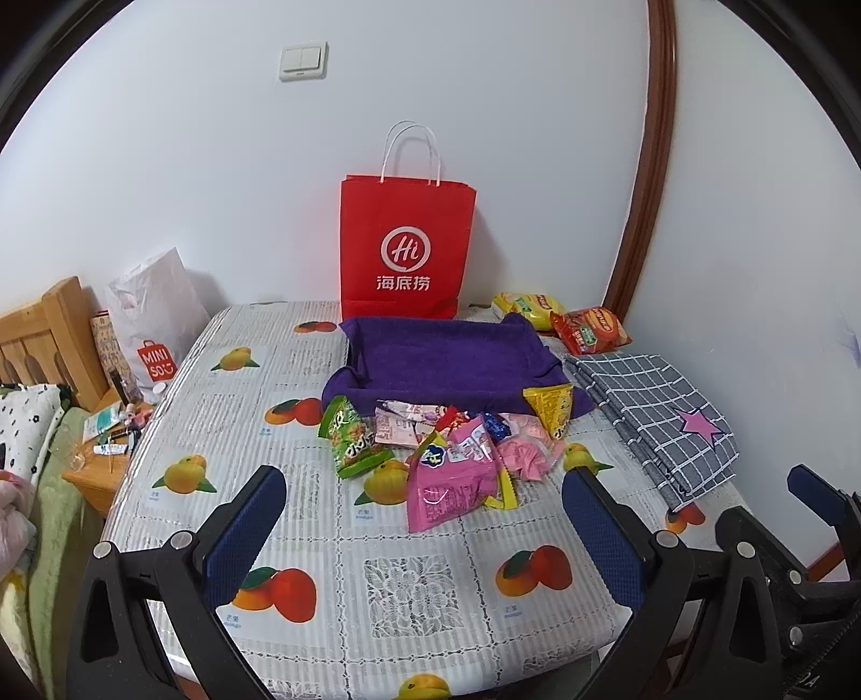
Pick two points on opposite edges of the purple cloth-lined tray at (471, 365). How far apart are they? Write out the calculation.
Actual size ≈ 33.6 cm
Edge pixels: (346, 365), (560, 364)
Apparent size = √((560 − 346)² + (365 − 364)²) = 214 px
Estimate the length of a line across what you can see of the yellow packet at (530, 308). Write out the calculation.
Actual size ≈ 12.8 cm
Edge pixels: (494, 297), (550, 315)
Apparent size = √((550 − 494)² + (315 − 297)²) = 59 px
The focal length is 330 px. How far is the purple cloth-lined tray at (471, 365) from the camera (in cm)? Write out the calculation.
Distance = focal length × actual size ÷ apparent size = 330 × 33.6 ÷ 214 = 51.8 cm
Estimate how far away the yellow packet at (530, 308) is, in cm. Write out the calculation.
Distance = focal length × actual size ÷ apparent size = 330 × 12.8 ÷ 59 = 71.6 cm
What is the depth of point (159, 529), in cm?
23.9
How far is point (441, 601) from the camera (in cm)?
24.2
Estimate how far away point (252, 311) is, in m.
0.628
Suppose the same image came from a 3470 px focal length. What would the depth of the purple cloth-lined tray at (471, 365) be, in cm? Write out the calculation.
Distance = focal length × actual size ÷ apparent size = 3470 × 33.6 ÷ 214 = 544.8 cm
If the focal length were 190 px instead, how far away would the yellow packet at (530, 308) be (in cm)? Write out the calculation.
Distance = focal length × actual size ÷ apparent size = 190 × 12.8 ÷ 59 = 41.2 cm
